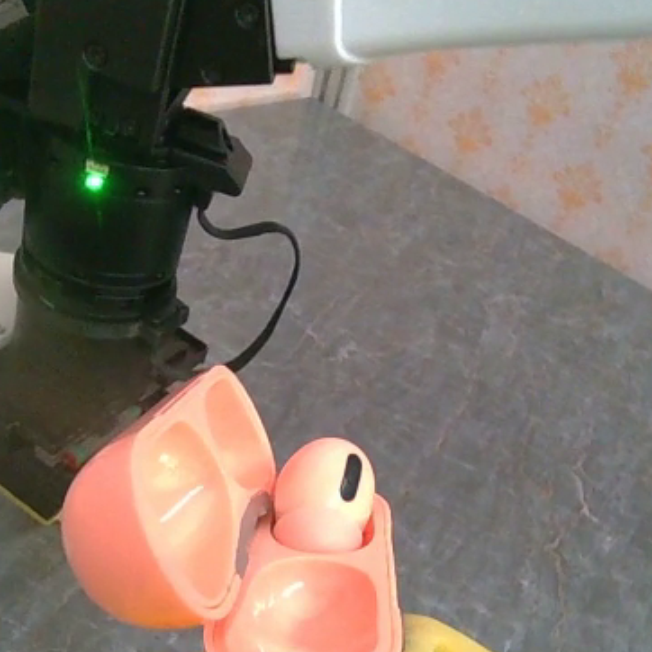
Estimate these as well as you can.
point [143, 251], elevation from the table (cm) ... 16.9
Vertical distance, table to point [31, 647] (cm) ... 0.0
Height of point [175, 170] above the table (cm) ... 20.0
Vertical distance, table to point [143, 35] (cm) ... 24.2
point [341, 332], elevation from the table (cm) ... 0.0
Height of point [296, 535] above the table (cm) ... 22.4
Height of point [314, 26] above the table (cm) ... 25.0
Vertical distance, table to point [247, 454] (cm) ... 21.9
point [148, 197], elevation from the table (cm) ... 19.0
